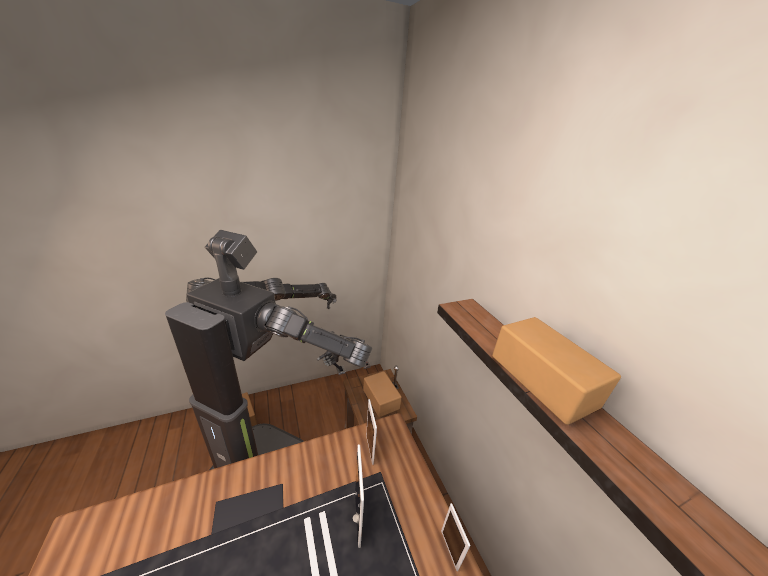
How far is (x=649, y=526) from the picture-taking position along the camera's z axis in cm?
55.6

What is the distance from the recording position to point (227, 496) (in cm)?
105.0

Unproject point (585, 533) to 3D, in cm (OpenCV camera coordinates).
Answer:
(63.8, 77.8, 94.7)

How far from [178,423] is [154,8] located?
226.3cm

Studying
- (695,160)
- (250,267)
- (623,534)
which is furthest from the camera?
(250,267)

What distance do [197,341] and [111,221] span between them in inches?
39.40

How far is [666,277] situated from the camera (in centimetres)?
67.1

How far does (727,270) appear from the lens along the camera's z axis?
1.904 feet

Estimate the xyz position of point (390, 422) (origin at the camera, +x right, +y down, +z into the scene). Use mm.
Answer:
(29, 607, 1351)

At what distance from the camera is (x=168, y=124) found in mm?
1366

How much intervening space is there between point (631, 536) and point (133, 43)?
2402 mm

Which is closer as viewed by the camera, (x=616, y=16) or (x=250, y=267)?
(x=616, y=16)

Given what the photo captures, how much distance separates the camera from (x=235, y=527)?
0.968 metres

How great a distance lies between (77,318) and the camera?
5.283 ft

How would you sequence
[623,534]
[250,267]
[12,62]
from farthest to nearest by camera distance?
[250,267], [12,62], [623,534]

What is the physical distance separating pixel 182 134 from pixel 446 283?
4.733 feet

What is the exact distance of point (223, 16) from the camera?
4.149 feet

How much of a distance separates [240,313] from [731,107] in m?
1.287

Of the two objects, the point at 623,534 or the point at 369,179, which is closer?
the point at 623,534

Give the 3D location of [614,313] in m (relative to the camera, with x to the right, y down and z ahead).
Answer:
(0.603, 0.067, 0.783)

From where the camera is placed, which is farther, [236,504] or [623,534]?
[236,504]

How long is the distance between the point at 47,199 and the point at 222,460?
140.1 centimetres

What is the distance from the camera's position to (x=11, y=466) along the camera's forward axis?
174.1 cm
